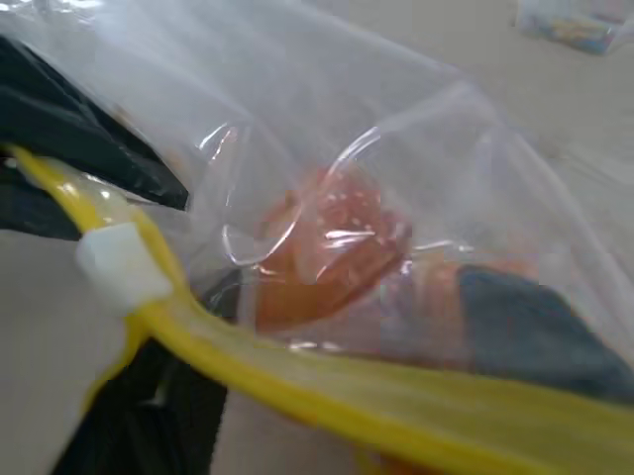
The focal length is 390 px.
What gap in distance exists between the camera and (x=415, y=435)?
6.1 cm

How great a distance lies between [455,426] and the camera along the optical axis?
7.7 cm

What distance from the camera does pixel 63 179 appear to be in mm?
75

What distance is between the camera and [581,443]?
0.339 ft

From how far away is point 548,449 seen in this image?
0.309 ft

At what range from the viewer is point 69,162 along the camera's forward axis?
7.6 cm

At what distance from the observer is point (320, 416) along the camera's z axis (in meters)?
0.06

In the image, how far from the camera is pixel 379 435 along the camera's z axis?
6.0 centimetres
